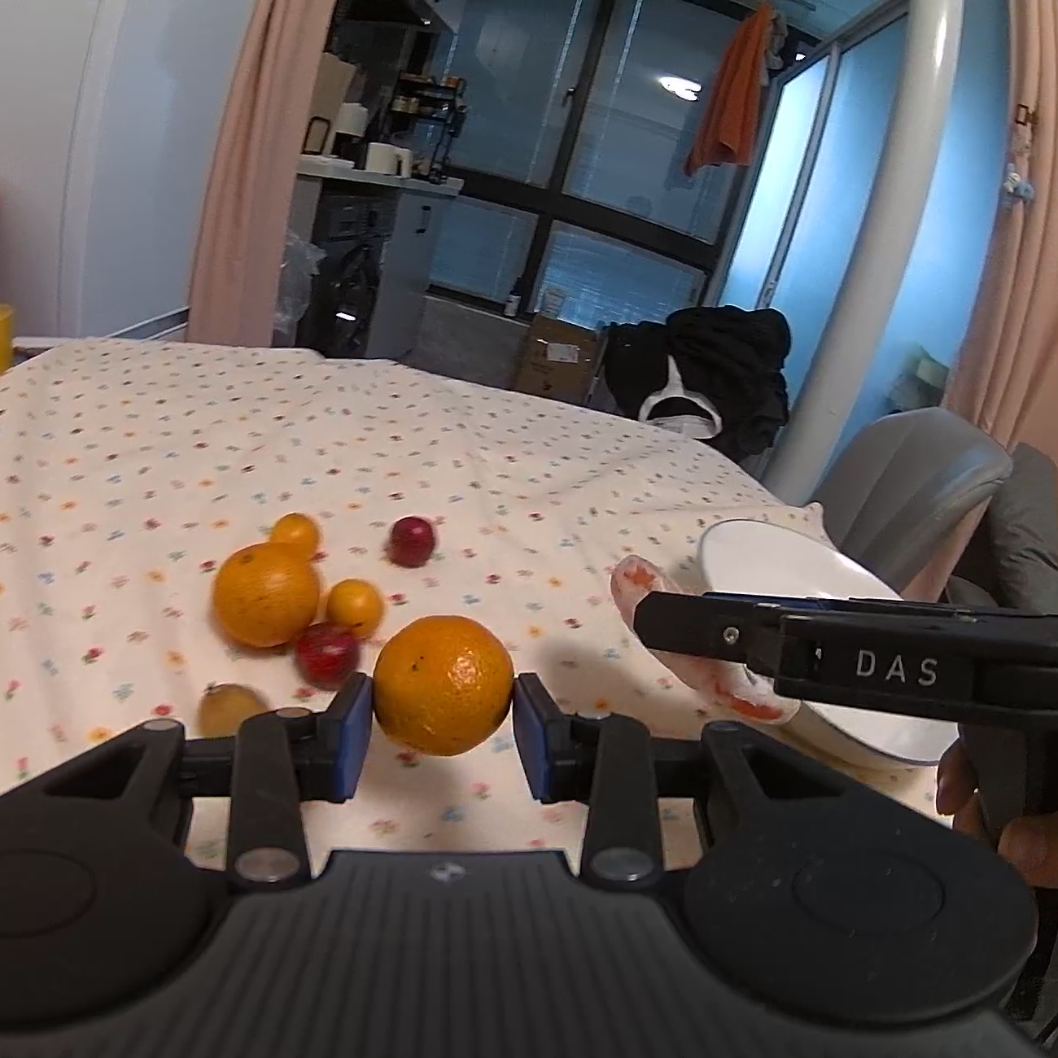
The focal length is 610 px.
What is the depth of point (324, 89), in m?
1.29
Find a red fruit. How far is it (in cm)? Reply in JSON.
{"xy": [327, 655], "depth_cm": 21.9}
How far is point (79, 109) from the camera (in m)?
0.61
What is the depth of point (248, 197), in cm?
104.7
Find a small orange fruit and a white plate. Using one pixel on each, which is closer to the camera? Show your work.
Small orange fruit: at (354, 604), depth ~ 24.3 cm
White plate: at (743, 556), depth ~ 35.1 cm
Comparison: 24.3 < 35.1
Answer: small orange fruit
